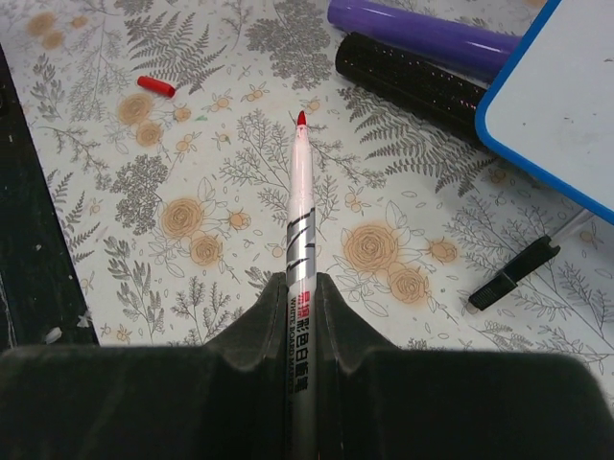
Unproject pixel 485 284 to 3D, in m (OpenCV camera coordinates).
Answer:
(0.133, 0.037, 0.280)

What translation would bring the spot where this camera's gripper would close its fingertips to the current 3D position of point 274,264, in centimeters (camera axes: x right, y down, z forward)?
(-2.6, 0.6, 16.4)

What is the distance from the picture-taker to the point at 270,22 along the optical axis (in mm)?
410

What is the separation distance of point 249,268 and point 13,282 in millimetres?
229

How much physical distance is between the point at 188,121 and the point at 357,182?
185mm

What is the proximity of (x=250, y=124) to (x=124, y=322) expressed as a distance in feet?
0.699

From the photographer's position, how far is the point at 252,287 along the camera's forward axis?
309mm

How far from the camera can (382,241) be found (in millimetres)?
306

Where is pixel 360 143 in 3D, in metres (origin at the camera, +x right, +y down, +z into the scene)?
(0.048, -0.082, 0.340)

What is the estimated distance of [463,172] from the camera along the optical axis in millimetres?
316

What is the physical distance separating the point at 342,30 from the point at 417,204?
8.30 inches

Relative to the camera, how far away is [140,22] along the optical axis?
443 mm

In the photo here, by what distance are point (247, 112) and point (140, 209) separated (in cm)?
13.8

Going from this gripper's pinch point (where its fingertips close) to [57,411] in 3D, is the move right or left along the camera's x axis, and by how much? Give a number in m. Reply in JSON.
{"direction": "left", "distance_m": 0.018}

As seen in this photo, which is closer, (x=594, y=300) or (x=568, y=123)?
(x=568, y=123)

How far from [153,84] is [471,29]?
311mm

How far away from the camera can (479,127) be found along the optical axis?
22.7cm

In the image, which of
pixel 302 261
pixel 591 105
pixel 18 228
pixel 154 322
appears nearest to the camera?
pixel 302 261

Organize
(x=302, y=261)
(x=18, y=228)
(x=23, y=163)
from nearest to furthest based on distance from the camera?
(x=302, y=261), (x=18, y=228), (x=23, y=163)

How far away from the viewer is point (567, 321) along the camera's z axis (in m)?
0.265

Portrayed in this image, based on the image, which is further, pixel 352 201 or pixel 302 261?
pixel 352 201

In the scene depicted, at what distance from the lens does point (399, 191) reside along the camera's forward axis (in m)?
0.318

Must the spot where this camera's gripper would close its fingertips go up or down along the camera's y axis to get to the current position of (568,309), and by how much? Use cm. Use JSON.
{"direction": "down", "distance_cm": 3.5}

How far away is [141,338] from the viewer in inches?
12.15

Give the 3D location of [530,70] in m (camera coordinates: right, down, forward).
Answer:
(0.122, -0.090, 0.204)

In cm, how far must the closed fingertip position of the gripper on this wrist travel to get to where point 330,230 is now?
16.9
